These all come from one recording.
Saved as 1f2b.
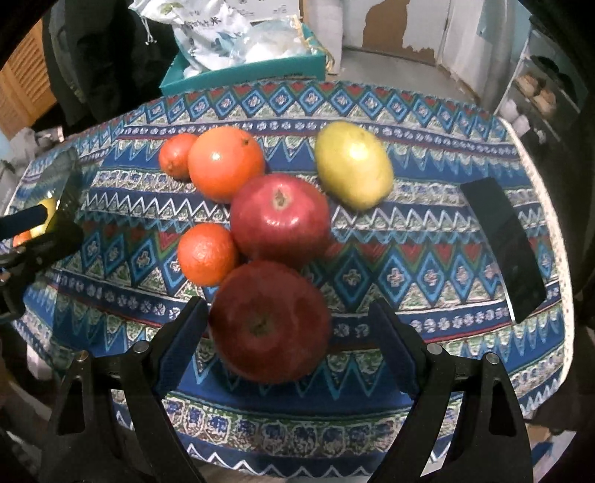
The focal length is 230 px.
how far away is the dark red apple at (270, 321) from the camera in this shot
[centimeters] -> Depth: 10 cm.
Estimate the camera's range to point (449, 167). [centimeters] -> It's 21 cm away.
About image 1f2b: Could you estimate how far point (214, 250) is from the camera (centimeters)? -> 14 cm.
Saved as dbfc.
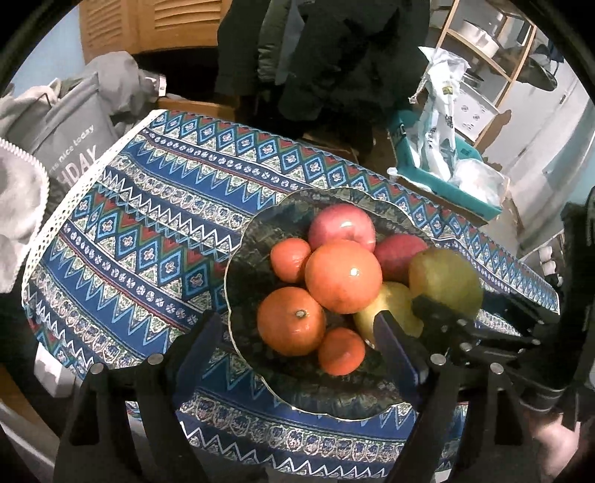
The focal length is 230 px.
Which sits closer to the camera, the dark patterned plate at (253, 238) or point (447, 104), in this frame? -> The dark patterned plate at (253, 238) is closer to the camera.
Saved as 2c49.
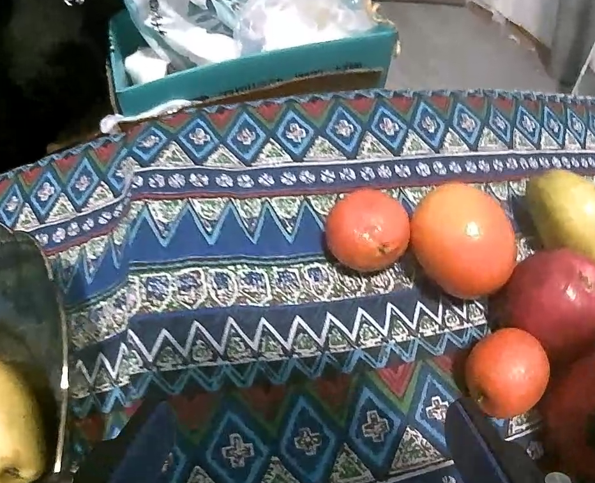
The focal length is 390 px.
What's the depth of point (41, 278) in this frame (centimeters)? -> Around 19 cm.
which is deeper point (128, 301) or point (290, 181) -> Point (290, 181), it's more distant.
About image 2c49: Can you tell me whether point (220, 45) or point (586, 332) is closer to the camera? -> Point (586, 332) is the nearer one.
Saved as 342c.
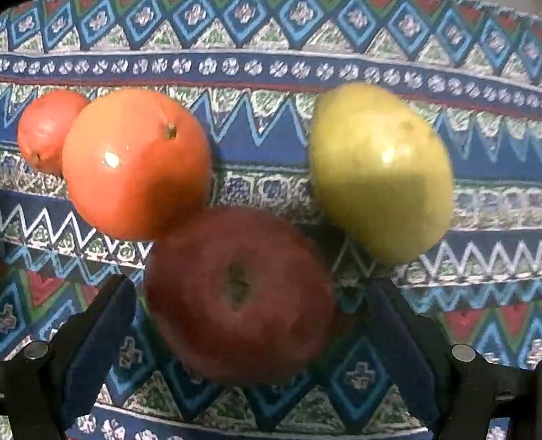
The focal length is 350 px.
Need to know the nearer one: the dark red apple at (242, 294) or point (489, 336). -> The dark red apple at (242, 294) is nearer.
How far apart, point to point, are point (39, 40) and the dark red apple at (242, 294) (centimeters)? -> Roughly 24 cm.
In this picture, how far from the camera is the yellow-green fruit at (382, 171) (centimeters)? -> Approximately 12 cm.
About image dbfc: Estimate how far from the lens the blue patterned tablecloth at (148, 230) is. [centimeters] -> Somewhere near 24 cm.
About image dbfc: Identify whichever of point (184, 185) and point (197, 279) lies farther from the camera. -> Point (184, 185), I'd say.
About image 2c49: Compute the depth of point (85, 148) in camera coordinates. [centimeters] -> 28 cm.
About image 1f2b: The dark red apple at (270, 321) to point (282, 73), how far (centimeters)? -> Roughly 46 cm in a straight line.
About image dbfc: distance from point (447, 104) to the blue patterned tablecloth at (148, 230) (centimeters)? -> Somewhere around 60 cm.
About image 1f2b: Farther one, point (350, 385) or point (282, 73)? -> Point (282, 73) is deeper.
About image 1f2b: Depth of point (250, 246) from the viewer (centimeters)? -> Looks like 14 cm.
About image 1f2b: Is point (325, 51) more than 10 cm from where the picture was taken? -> yes
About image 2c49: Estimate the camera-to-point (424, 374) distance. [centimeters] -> The camera is 20 cm from point (424, 374).
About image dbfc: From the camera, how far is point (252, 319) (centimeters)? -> I'd say 19 cm.
